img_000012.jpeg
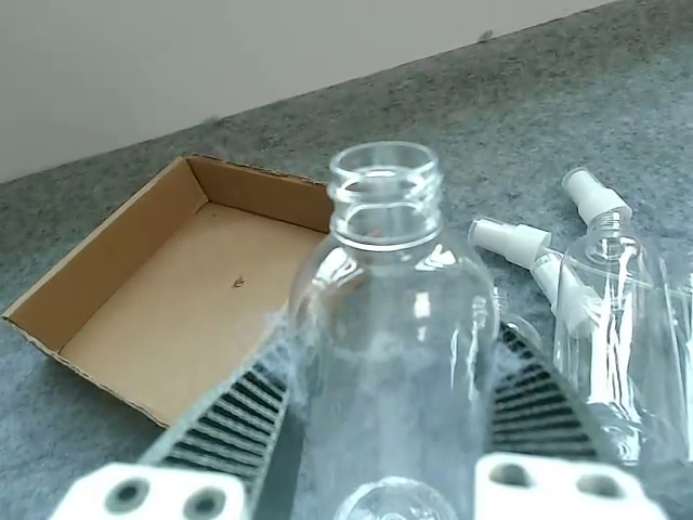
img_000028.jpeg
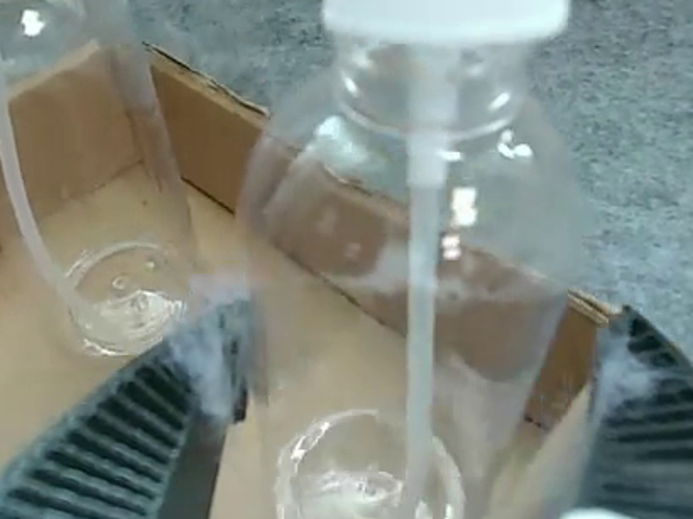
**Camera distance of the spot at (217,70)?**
10.5 in

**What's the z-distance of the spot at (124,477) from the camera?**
3.6 in

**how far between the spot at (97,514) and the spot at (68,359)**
4.3 in

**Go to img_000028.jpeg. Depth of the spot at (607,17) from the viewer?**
10.7 in

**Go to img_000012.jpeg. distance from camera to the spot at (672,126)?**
13.0 in

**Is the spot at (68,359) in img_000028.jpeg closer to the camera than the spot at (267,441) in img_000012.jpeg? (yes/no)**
no

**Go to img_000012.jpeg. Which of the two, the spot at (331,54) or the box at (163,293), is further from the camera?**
the spot at (331,54)

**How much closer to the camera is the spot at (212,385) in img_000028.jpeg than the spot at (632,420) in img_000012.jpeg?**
3.5 in

